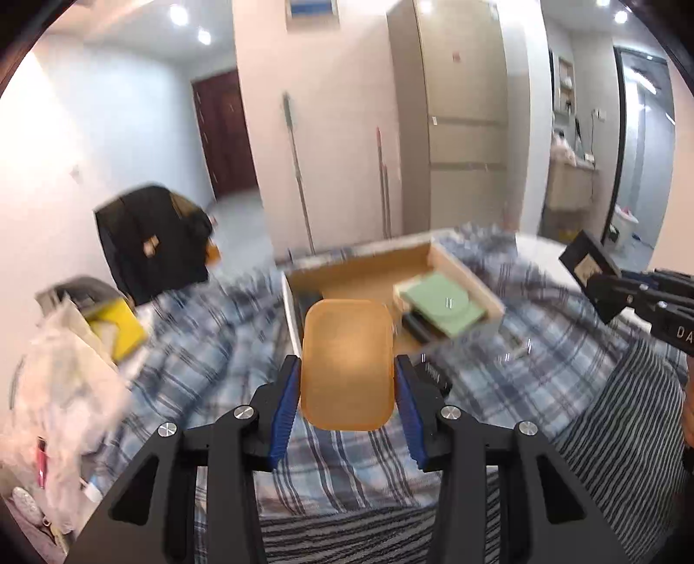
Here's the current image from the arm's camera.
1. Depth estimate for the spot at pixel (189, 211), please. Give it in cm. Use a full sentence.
From where the picture was taken, the spot at pixel (189, 211) is about 120.1 centimeters away.
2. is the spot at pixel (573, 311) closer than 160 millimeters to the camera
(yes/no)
no
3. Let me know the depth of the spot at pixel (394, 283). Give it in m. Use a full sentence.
The distance from the camera to the spot at pixel (394, 283) is 0.398 meters.
